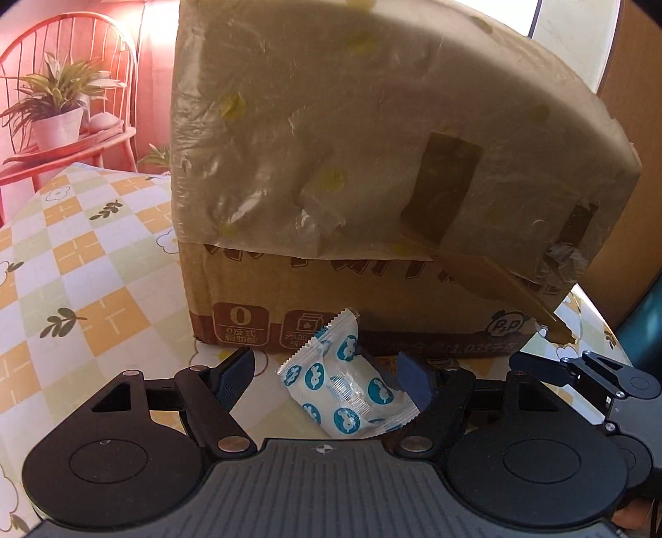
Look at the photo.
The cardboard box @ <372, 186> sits 128mm from the camera.
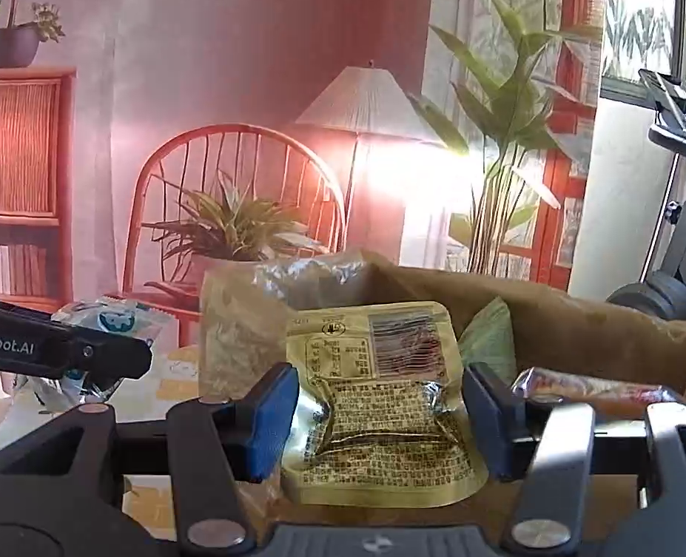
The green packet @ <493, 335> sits 387mm from the camera.
